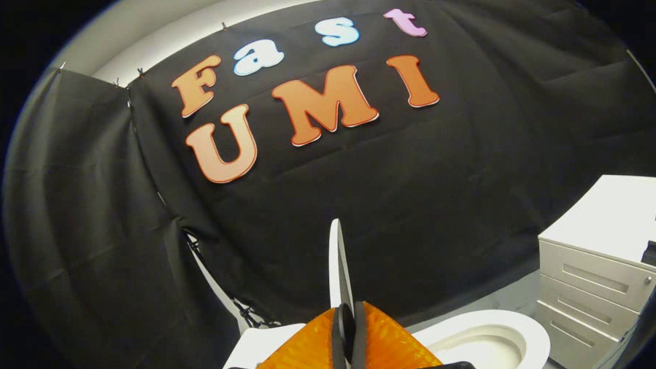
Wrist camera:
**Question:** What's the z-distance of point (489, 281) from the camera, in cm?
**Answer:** 107.2 cm

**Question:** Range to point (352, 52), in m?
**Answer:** 1.001 m

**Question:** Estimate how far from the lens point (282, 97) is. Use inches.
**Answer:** 39.5 in

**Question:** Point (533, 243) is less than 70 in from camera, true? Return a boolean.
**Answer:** true

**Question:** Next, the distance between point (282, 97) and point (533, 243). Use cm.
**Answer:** 168.8 cm

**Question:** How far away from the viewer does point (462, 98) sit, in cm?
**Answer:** 101.5 cm

